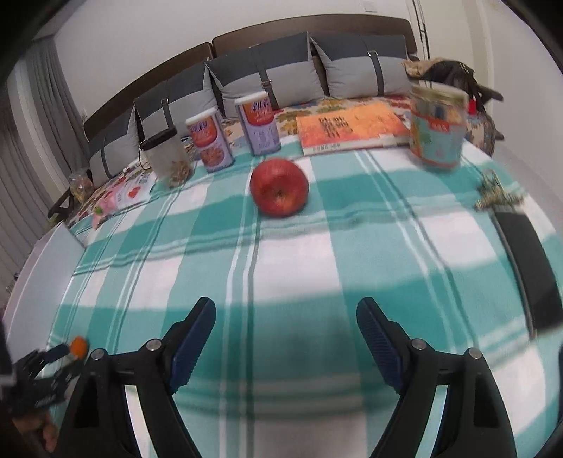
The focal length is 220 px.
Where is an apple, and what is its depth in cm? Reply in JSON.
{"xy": [279, 186], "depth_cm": 22.2}
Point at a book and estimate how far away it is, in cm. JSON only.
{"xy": [352, 127], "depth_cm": 34.6}
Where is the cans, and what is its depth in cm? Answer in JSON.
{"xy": [259, 122], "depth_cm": 34.6}
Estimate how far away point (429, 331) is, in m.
0.127
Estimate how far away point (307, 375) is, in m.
0.133
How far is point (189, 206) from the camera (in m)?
0.334
